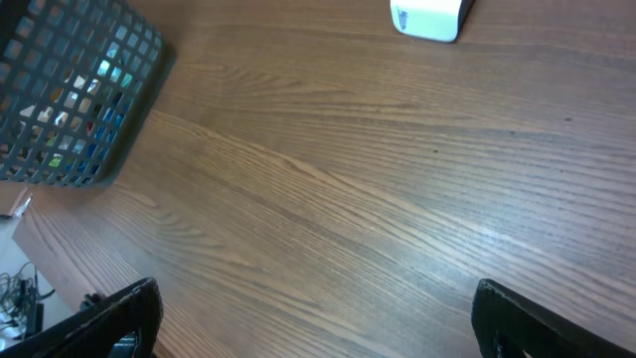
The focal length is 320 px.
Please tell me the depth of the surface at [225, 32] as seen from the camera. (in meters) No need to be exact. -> 0.63 m
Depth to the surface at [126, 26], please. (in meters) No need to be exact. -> 0.57 m
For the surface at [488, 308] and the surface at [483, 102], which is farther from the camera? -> the surface at [483, 102]
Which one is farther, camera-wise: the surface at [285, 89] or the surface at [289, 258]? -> the surface at [285, 89]
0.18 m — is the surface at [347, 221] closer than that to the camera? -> no
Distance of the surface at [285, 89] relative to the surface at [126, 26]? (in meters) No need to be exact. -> 0.32 m
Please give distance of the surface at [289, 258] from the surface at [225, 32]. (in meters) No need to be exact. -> 0.46 m
